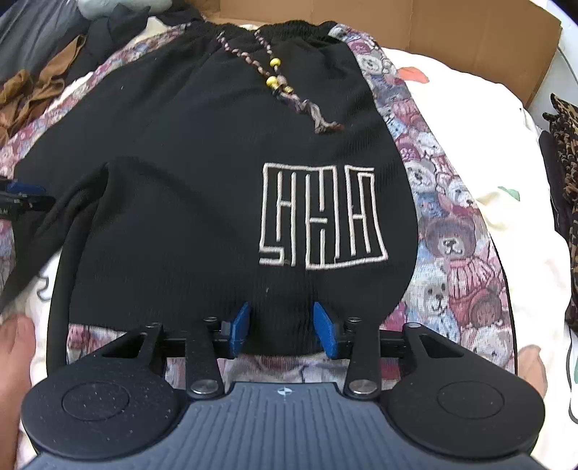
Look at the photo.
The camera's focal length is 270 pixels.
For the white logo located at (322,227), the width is 0.081 m.
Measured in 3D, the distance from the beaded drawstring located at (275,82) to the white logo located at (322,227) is 0.185 m.
